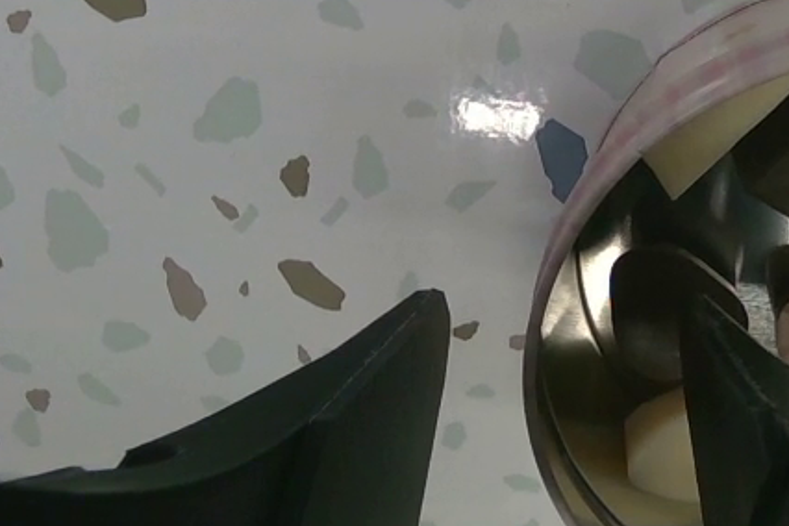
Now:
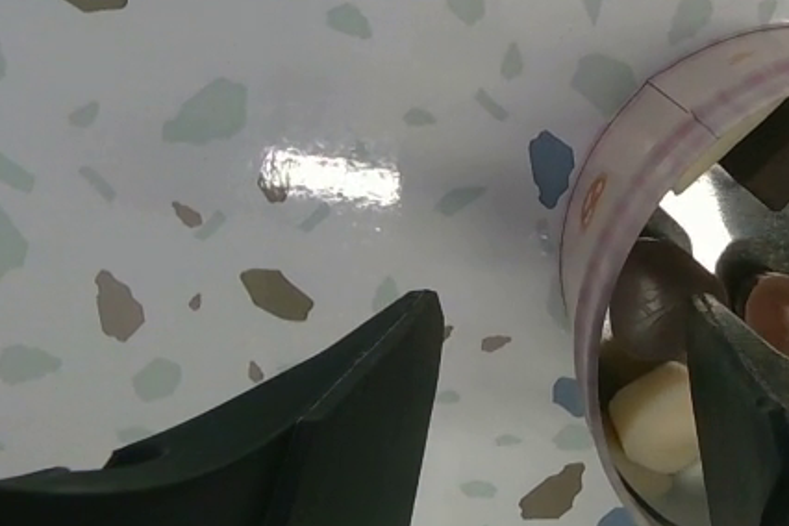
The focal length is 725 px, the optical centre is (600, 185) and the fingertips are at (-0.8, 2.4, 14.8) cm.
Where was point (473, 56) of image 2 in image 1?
[465, 41]
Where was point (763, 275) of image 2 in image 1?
out of view
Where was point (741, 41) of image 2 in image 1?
[773, 4]
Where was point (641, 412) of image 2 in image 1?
[655, 432]
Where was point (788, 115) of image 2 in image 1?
out of view
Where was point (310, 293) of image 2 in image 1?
[340, 284]
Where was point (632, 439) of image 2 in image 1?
[640, 463]
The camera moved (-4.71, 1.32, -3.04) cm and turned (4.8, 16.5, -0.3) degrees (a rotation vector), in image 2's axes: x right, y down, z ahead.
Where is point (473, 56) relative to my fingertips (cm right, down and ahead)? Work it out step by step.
Match in image 1: (465, 41)
Lens distortion: small
Corrected for the turn = (465, 41) rotated by (-4.8, -16.5, 0.3) degrees = (234, 91)
Shift in x = 234 - 473 = -239 px
Pixels from centre = 234 - 600 = -366 px
Depth = (focal length * move right - pixels from centre * move ahead) / shift = (725 * (-4.71) - (-366) * (-3.04)) / (-239) = (-3414.75 - 1112.64) / (-239) = -4527.39 / (-239) = 18.9 cm
Right of the camera = (x - centre x) * depth / focal length = (473 - 600) * 18.9 / 725 = -3.3 cm
Down from the camera = (y - centre y) * depth / focal length = (56 - 185) * 18.9 / 725 = -3.4 cm
Offset = (right, down, depth) - fingertips = (-3.3, -3.4, 18.9) - (-0.8, 2.4, 14.8) = (-2.5, -5.8, 4.1) cm
Would closing now pinch that exact spot? no
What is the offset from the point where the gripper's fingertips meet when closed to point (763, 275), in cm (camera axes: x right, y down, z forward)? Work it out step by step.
Match in image 1: out of view, so can't triangulate
Depth ≈ 20.3 cm
Right of the camera = (x - centre x) * depth / focal length = (763 - 600) * 20.3 / 725 = 4.6 cm
Down from the camera = (y - centre y) * depth / focal length = (275 - 185) * 20.3 / 725 = 2.5 cm
Offset = (right, down, depth) - fingertips = (4.6, 2.5, 20.3) - (-0.8, 2.4, 14.8) = (5.4, 0.1, 5.5) cm
Would closing now pinch that exact spot? no
